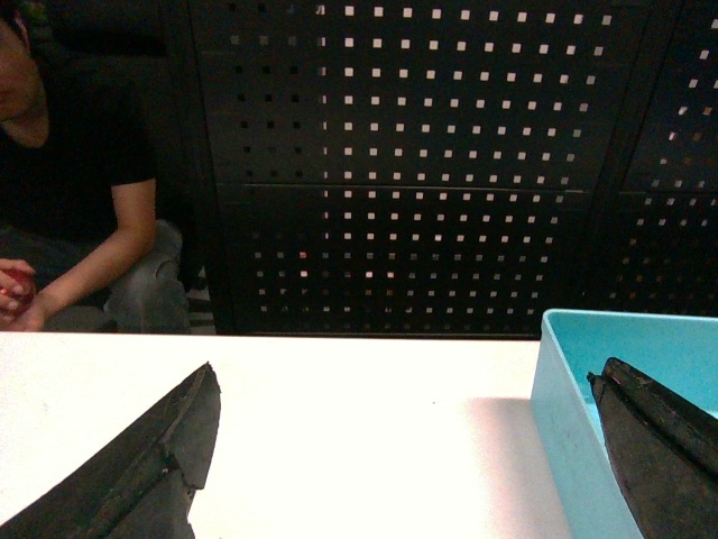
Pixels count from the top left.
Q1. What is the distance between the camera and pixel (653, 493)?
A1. 8.2 cm

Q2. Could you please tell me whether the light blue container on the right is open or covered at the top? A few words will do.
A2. Open at the top

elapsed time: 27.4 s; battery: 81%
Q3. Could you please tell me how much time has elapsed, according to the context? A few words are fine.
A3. 27.4 seconds

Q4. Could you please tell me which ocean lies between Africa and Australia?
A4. The Indian Ocean lies between Africa and Australia.

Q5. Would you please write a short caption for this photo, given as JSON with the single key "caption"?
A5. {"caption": "A gripper over a pale table, with a seated person and a dark perforated panel behind"}

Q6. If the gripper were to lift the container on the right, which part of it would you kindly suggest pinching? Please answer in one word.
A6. Rim

